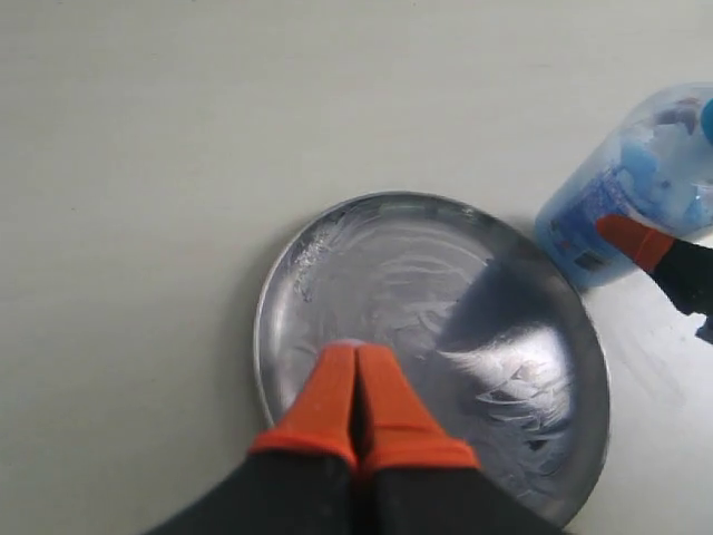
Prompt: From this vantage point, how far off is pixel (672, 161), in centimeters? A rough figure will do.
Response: 35

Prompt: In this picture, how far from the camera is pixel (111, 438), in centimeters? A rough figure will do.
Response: 32

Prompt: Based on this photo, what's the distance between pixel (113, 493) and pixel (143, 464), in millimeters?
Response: 20

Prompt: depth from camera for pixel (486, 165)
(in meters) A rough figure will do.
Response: 0.51

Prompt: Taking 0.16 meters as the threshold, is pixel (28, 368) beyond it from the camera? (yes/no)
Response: yes

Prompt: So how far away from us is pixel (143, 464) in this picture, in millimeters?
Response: 317

